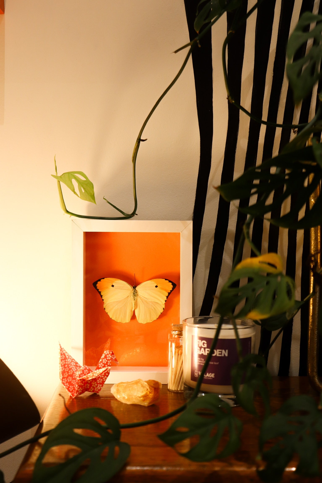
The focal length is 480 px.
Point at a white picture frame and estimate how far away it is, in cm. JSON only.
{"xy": [79, 287], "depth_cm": 59.4}
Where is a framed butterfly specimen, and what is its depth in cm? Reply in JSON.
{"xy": [129, 292], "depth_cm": 59.8}
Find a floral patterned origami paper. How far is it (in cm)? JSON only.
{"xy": [84, 373], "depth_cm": 53.9}
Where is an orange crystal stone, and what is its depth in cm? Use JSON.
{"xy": [137, 391], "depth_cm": 51.5}
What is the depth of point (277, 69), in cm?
62.9
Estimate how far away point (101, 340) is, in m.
0.605
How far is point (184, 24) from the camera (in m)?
0.625
